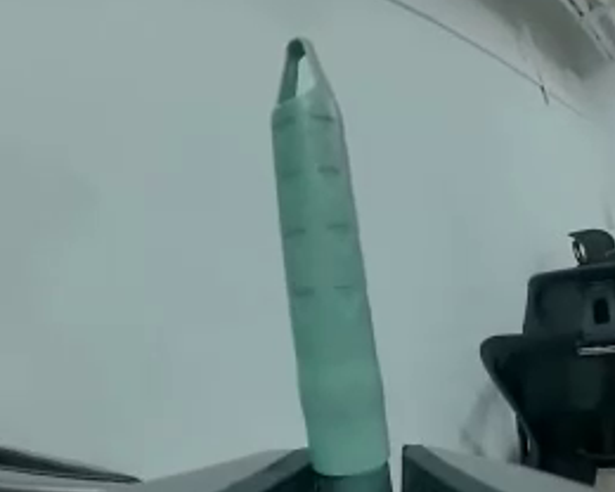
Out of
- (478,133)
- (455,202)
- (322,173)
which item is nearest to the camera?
(322,173)

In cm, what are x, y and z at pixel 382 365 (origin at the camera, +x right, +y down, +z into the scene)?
(18.6, 30.6, 86.6)

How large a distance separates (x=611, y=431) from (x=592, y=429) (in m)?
0.05

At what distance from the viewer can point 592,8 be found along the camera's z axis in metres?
1.75

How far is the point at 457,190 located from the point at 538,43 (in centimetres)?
189.2

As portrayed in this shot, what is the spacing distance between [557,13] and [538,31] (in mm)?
739

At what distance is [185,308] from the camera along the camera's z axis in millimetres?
673

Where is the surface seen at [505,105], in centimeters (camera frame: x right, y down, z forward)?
(93.9, -71.4, 153.5)

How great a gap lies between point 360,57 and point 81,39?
29.94 inches

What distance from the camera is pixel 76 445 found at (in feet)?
1.72

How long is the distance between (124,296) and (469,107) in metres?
1.39

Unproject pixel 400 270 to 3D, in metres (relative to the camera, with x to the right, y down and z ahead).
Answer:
(0.258, 0.068, 0.967)

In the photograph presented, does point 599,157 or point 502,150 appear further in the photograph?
point 599,157

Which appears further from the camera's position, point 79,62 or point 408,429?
point 408,429

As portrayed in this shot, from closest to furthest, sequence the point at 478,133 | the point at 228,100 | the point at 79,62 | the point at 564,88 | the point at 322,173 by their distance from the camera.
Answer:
the point at 322,173 < the point at 79,62 < the point at 228,100 < the point at 478,133 < the point at 564,88

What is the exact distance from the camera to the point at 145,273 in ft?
2.14

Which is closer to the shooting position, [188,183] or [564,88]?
[188,183]

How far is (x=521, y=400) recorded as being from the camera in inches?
26.40

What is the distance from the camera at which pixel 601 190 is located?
224.3 centimetres

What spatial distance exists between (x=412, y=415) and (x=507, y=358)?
360mm

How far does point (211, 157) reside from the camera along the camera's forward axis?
76.3cm

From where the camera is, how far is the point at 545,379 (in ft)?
2.01

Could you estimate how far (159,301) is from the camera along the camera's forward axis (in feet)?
2.14
